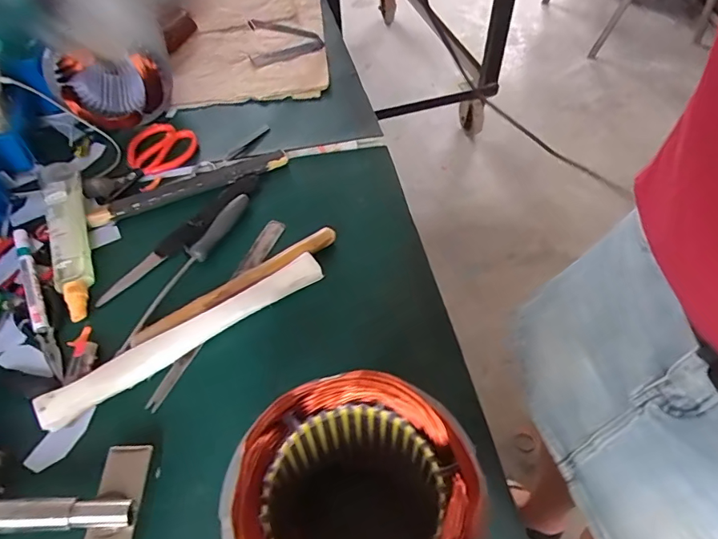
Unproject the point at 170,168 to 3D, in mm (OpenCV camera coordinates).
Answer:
(-257, -138, 647)

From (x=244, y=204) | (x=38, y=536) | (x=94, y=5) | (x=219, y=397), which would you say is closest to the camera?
(x=94, y=5)

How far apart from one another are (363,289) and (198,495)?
268 mm

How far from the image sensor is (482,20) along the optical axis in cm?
253.2

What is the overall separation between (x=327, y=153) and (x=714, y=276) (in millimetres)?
491

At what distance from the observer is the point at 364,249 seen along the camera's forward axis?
584 mm

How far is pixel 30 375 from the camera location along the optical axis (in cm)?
47.5

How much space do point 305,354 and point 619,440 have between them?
31.5cm

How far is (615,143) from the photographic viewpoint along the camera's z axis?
1712 millimetres

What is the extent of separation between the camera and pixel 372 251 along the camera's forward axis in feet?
1.91

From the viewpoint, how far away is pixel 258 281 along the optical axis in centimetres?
52.5

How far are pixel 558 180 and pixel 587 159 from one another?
207mm

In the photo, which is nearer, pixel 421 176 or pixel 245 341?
pixel 245 341

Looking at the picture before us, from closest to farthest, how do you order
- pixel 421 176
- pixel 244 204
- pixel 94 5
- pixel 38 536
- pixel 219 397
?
pixel 94 5 → pixel 38 536 → pixel 219 397 → pixel 244 204 → pixel 421 176

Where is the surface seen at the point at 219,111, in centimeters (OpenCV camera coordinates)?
(-21.1, -23.9, 71.5)

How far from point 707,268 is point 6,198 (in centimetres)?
74.3

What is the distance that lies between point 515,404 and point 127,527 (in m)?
1.01

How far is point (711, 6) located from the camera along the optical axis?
2.00 m

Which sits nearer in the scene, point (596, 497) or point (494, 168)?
point (596, 497)

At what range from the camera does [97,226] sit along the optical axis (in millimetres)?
586

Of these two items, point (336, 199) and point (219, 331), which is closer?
point (219, 331)

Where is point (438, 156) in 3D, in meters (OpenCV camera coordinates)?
(0.292, -0.415, 1.737)

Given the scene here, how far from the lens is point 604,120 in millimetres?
1798
